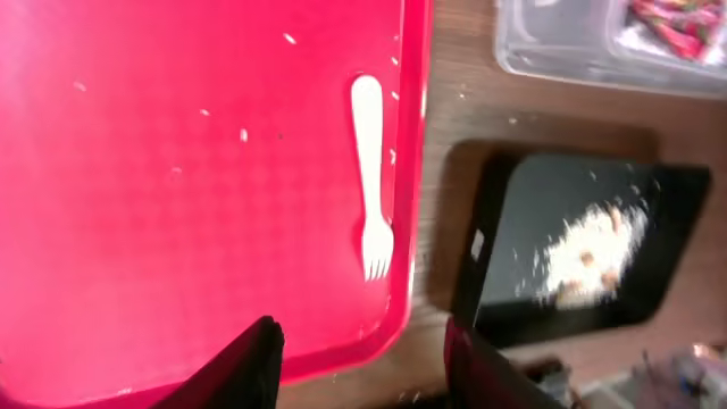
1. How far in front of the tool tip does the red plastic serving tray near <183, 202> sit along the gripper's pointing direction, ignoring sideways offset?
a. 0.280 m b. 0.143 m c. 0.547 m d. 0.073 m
b
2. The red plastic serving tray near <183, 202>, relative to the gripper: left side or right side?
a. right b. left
b
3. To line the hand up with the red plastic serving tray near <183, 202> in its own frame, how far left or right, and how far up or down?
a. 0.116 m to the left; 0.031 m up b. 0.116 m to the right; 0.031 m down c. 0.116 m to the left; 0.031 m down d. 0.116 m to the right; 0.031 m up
c
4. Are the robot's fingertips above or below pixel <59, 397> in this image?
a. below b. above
b
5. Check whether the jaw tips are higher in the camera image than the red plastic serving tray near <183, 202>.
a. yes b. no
b
